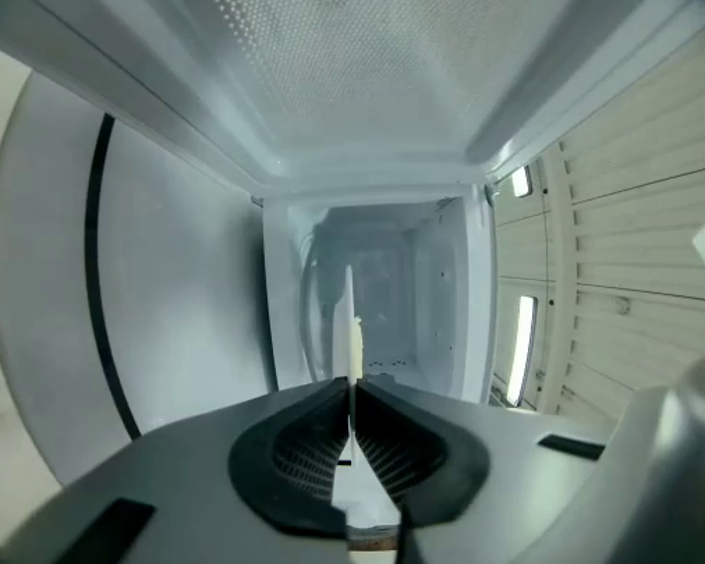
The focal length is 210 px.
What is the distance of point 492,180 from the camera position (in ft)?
0.50

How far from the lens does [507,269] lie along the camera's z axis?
237.6 centimetres

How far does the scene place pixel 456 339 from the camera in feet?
0.70

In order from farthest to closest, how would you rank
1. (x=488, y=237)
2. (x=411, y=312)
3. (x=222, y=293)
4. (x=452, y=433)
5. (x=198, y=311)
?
(x=411, y=312)
(x=488, y=237)
(x=222, y=293)
(x=198, y=311)
(x=452, y=433)

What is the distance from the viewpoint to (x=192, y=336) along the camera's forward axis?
11.5cm

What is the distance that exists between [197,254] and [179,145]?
2.76 inches

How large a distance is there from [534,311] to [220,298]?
7.568 feet

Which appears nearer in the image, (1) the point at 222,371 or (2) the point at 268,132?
(2) the point at 268,132

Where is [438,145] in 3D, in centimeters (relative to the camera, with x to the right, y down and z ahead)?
(5.6, -8.9, 11.8)

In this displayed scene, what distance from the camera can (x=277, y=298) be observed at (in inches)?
7.65

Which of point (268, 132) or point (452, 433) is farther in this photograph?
point (268, 132)

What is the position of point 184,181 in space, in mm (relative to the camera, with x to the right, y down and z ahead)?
(-108, -65, 105)

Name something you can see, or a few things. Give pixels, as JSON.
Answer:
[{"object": "plate", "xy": [351, 322]}]

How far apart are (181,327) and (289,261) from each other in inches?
4.33

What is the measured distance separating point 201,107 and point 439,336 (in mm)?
381

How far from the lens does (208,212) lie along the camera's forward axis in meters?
0.13

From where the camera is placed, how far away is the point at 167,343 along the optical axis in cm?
9.5

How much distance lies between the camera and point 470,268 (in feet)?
0.61
